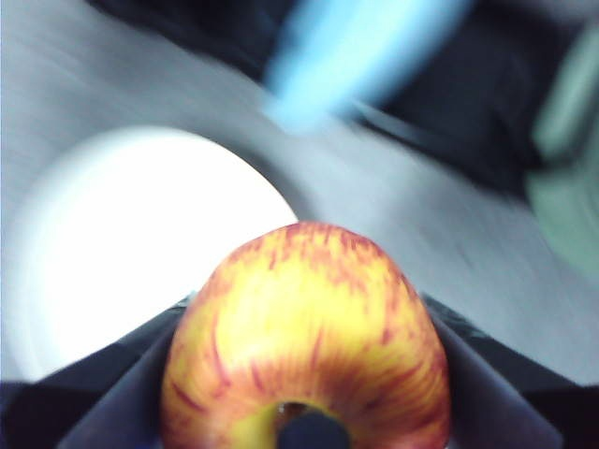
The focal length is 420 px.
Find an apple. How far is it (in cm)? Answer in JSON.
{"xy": [306, 322], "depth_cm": 8.0}
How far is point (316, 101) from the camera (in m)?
0.173
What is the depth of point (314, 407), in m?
0.081
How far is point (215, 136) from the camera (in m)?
0.302
